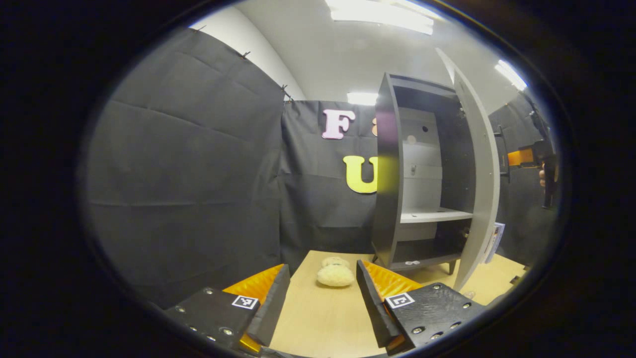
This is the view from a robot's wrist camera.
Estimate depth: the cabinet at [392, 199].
The depth is 55.0 cm.
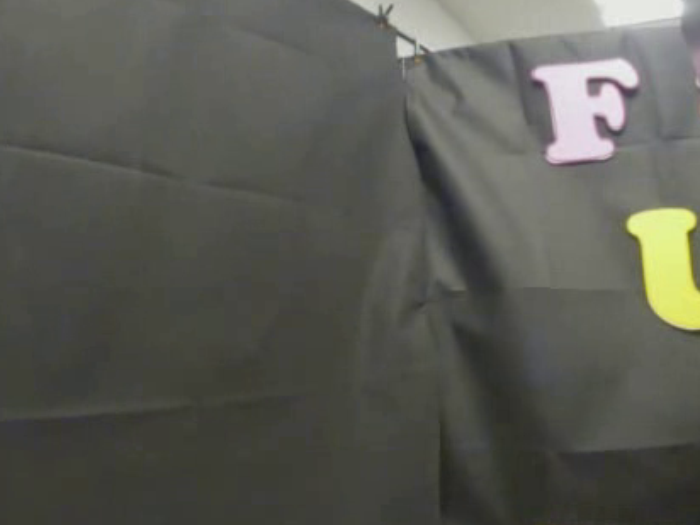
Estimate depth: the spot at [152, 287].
The depth is 85.2 cm.
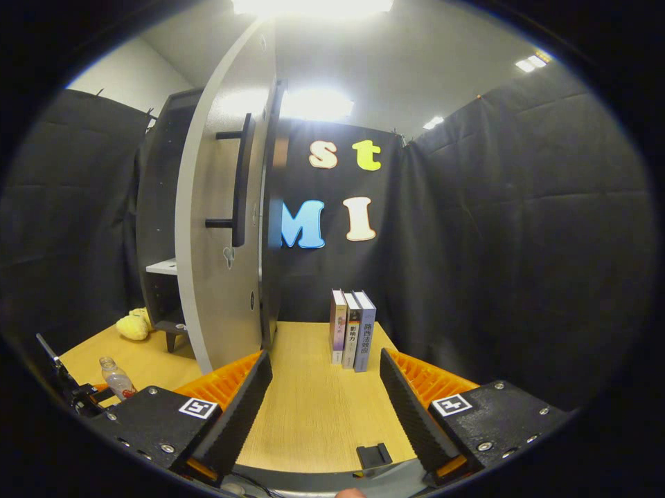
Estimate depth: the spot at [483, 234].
The depth is 69.8 cm.
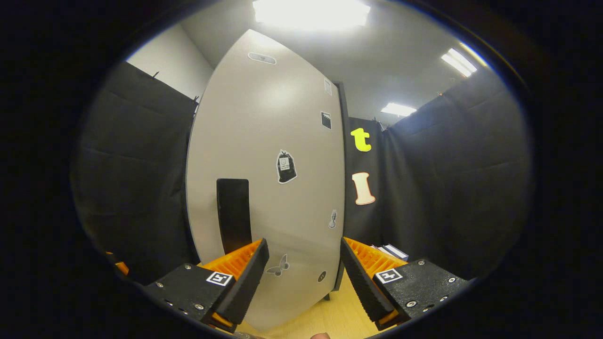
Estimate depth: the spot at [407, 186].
The depth is 95.5 cm.
